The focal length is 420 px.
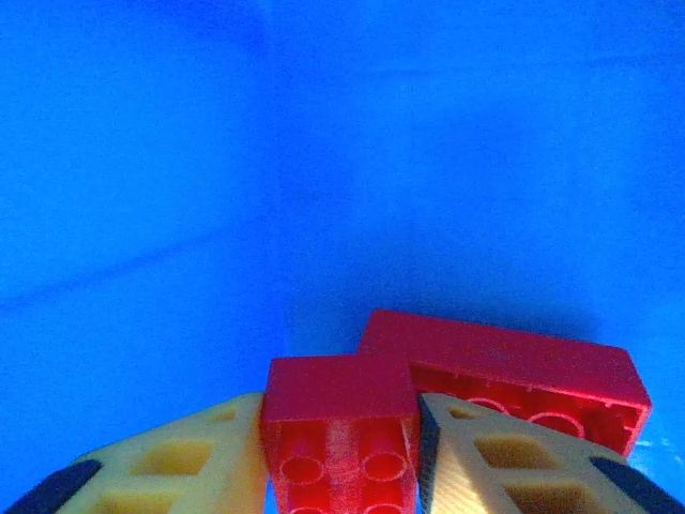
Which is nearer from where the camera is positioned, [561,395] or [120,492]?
[120,492]

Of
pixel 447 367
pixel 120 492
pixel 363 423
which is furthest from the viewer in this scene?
pixel 447 367

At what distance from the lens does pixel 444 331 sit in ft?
0.372

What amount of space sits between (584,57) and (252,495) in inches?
4.64

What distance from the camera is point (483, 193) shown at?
0.113 m

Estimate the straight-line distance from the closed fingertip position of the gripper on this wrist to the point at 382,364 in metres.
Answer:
0.014

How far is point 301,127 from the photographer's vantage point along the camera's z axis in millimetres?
123

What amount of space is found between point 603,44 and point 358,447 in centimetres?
10.5

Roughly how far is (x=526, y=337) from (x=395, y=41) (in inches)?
3.32

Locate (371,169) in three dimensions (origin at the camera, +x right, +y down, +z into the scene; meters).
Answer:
(0.010, -0.025, 0.120)

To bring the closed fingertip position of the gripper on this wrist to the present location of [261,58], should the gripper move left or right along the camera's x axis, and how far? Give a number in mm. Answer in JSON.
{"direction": "left", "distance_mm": 23}

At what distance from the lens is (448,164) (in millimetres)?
113

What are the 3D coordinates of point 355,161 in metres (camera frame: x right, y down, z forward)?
(0.005, -0.028, 0.121)

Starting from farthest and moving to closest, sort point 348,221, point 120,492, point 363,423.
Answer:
point 348,221
point 363,423
point 120,492

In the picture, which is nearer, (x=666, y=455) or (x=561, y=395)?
(x=561, y=395)

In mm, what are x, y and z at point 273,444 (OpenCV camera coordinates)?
(-13, 37, 83)

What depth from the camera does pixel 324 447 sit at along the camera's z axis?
8.2cm

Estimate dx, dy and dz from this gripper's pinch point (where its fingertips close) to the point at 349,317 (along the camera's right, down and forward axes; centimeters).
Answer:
(0.2, -1.6, 4.2)

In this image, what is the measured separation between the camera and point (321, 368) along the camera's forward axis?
3.62 inches

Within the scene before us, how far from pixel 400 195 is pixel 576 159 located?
4.5 centimetres

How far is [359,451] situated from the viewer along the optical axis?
82 mm

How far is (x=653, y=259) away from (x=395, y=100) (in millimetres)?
78

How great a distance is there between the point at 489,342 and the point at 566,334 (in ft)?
0.086

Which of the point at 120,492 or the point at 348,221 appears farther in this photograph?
the point at 348,221

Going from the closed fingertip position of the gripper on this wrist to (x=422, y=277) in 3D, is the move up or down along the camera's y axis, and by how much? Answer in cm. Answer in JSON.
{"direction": "up", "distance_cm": 2.9}

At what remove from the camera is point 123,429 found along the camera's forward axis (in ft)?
0.262

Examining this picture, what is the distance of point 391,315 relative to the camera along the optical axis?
0.121 meters
